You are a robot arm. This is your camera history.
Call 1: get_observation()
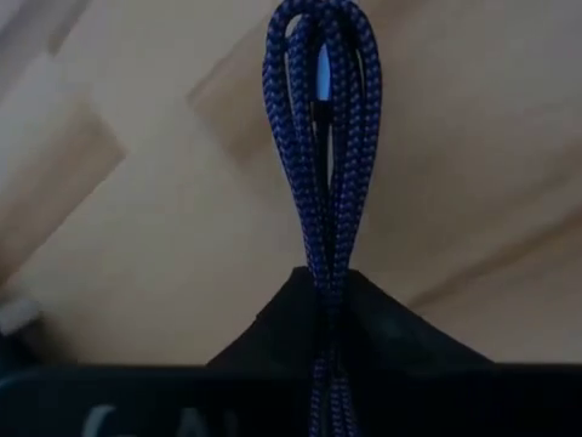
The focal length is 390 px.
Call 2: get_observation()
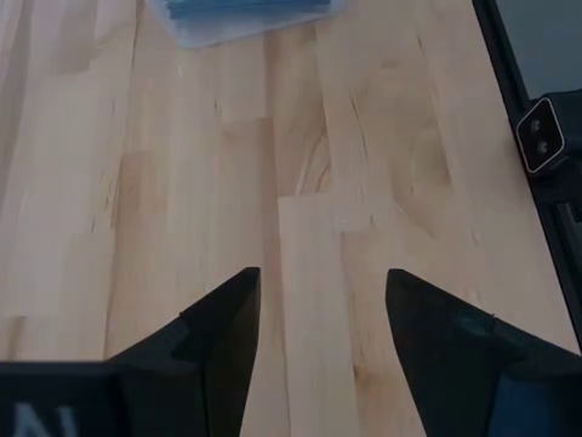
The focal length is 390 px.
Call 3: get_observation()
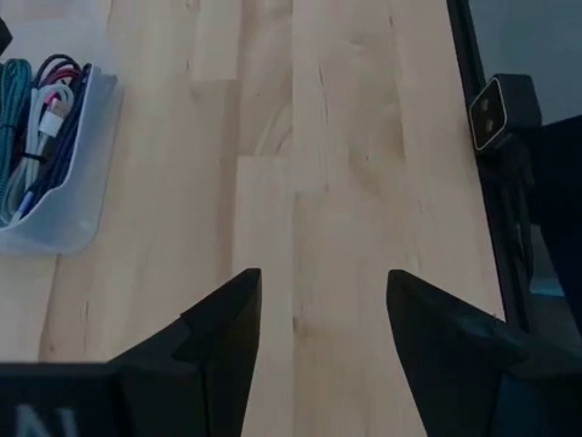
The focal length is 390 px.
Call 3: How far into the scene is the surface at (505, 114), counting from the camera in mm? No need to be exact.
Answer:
276
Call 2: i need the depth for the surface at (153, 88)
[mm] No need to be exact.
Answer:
381
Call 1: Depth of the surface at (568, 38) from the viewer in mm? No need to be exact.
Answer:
86
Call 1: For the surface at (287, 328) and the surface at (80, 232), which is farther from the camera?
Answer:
surface at (80, 232)
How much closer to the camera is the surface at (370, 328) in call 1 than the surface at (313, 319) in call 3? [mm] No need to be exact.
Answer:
212
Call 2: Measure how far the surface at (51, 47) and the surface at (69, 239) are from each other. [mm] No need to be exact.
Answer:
227
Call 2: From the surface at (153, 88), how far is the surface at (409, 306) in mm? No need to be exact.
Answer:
364
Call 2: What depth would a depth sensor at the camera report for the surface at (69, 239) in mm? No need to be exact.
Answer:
329
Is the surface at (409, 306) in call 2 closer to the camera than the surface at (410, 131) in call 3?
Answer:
yes
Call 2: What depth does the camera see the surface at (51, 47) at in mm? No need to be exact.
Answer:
415
